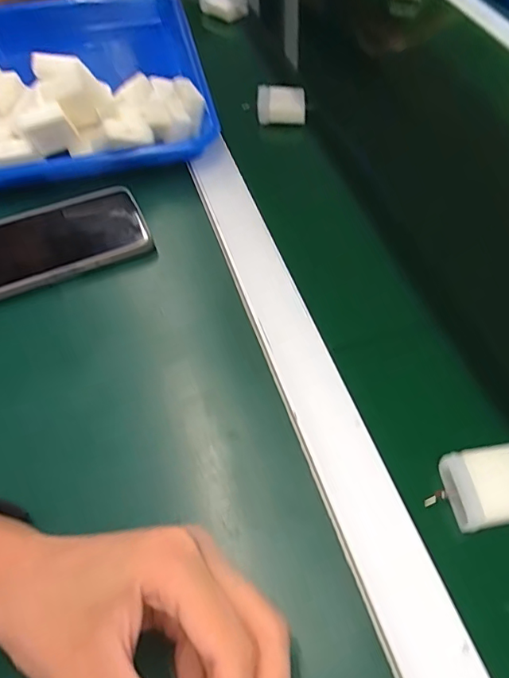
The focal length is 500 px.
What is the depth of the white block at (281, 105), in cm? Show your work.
Endpoints: (256, 105), (305, 105)
Actual size ≈ 5.0 cm
Apparent size = 305 − 256 = 49 px
Depth = focal length × actual size / apparent size = 500 × 5.0 / 49 = 51.0 cm
